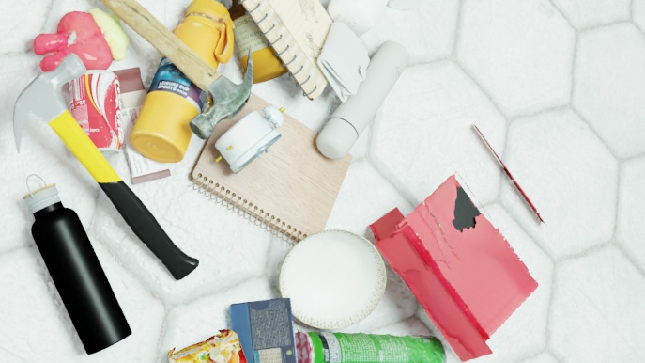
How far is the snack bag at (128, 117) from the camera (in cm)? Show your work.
Edge pixels: (118, 70), (151, 181)
Physical size parallel to the image plane: about 15.6 cm
Apparent size = sqrt((151 - 118)^2 + (181 - 70)^2) = 116 px
Focal length: about 860 px
Depth = focal length * physical size / apparent size = 860 * 15.6 / 116 = 115.7 cm
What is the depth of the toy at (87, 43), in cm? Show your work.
Edge pixels: (32, 44), (128, 38)
Physical size parallel to the image plane: about 12.6 cm
Apparent size = sqrt((128 - 32)^2 + (44 - 38)^2) = 96 px
Depth = focal length * physical size / apparent size = 860 * 12.6 / 96 = 112.9 cm
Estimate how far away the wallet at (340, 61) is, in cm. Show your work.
Edge pixels: (334, 21), (345, 101)
Physical size parallel to the image plane: about 11.8 cm
Apparent size = sqrt((345 - 334)^2 + (101 - 21)^2) = 81 px
Depth = focal length * physical size / apparent size = 860 * 11.8 / 81 = 125.3 cm
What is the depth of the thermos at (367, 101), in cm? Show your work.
Edge pixels: (402, 46), (324, 156)
Physical size parallel to the image plane: about 20.2 cm
Apparent size = sqrt((402 - 324)^2 + (156 - 46)^2) = 135 px
Depth = focal length * physical size / apparent size = 860 * 20.2 / 135 = 128.7 cm
